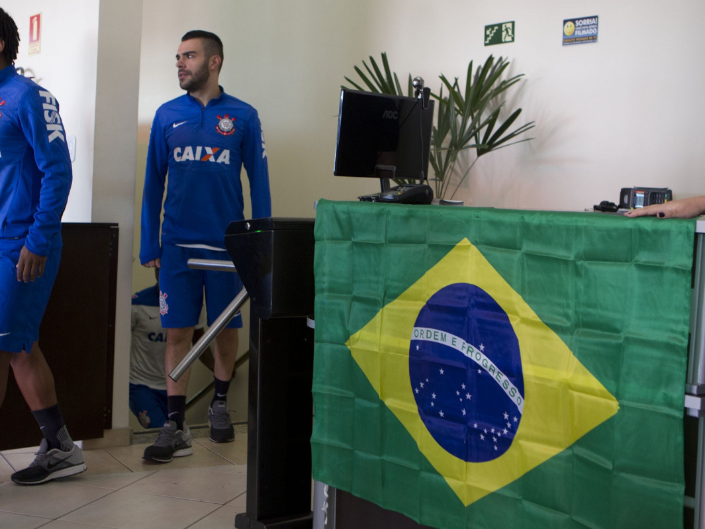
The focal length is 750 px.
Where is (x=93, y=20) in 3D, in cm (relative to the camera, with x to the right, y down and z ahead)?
(-108, -101, 312)

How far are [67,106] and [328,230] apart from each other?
2061 mm

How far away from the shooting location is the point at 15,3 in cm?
405

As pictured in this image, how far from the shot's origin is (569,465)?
1319mm

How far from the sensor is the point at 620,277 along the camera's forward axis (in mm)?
1259

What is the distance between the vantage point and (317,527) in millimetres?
1880

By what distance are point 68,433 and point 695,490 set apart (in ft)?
7.33

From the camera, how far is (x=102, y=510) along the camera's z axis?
2.43 metres

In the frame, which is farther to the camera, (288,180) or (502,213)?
(288,180)

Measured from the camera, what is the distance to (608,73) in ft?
11.5

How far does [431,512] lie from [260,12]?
3.65m

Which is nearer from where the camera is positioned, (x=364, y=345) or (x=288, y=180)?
(x=364, y=345)

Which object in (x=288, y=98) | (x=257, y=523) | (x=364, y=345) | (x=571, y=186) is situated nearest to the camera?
(x=364, y=345)

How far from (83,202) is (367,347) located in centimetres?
197

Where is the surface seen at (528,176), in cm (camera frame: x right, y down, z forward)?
(89, -44, 378)

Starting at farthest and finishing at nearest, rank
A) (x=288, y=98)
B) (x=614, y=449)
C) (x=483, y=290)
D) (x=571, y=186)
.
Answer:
(x=288, y=98) → (x=571, y=186) → (x=483, y=290) → (x=614, y=449)

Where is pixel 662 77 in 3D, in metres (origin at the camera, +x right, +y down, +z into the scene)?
(1.38, -0.84, 3.33)

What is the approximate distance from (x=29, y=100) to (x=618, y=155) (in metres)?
2.51

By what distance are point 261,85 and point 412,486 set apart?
339 cm

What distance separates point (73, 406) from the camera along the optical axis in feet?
9.85

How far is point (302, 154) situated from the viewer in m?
4.52

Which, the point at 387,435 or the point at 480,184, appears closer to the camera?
the point at 387,435

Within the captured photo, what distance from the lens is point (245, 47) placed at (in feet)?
14.9
